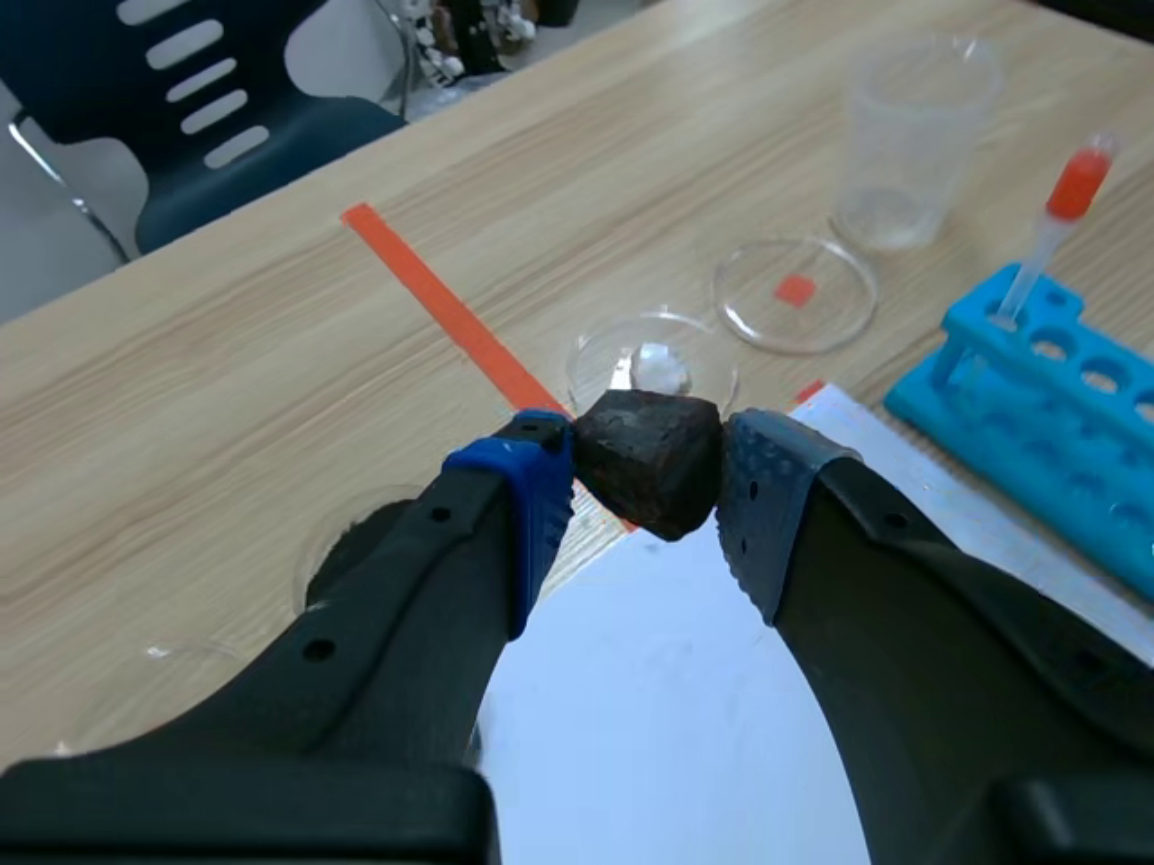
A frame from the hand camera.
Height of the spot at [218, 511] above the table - 0.0 inches.
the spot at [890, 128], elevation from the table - 3.0 inches.
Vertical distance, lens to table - 11.9 inches.
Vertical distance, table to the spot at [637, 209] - 0.0 inches.
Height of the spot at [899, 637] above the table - 8.2 inches.
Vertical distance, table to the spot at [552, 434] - 7.6 inches.
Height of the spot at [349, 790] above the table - 9.8 inches.
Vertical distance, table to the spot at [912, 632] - 8.3 inches.
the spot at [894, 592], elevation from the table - 8.3 inches.
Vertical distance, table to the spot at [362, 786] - 9.8 inches.
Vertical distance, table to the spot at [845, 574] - 7.9 inches.
